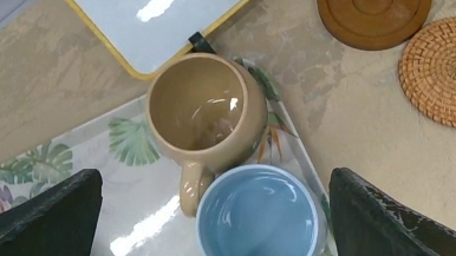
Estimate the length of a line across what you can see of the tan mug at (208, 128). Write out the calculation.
Physical size ≈ 9.1 cm
Opposite edges: (161, 147), (265, 106)
Apparent size = √((265 − 161)² + (147 − 106)²) = 112 px
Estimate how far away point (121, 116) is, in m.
0.469
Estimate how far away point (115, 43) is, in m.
0.444
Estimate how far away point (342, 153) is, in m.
0.425
